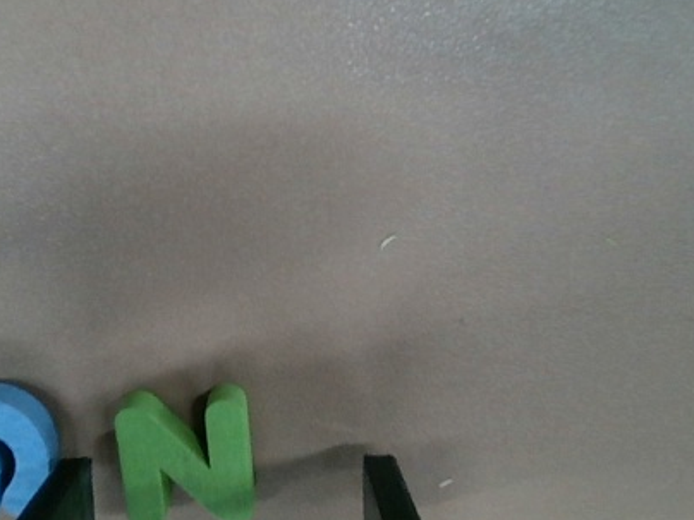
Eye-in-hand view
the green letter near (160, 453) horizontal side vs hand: left
